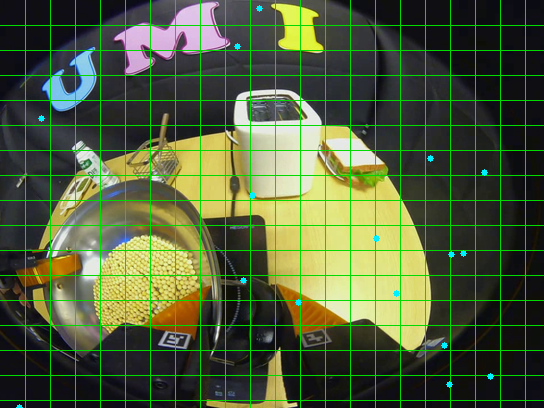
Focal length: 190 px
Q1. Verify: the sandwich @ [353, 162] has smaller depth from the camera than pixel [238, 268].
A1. Nope.

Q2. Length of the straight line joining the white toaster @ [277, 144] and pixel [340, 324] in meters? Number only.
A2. 0.230

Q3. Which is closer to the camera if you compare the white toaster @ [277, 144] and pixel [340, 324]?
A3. pixel [340, 324]

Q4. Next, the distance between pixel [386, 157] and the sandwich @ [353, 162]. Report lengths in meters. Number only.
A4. 0.582

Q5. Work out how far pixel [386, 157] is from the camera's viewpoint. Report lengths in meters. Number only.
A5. 0.720

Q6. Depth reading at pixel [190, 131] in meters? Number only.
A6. 0.614

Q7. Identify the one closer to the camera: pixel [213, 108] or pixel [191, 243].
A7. pixel [191, 243]

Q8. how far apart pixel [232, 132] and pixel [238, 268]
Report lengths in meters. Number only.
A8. 0.469

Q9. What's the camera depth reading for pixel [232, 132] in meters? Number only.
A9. 0.520

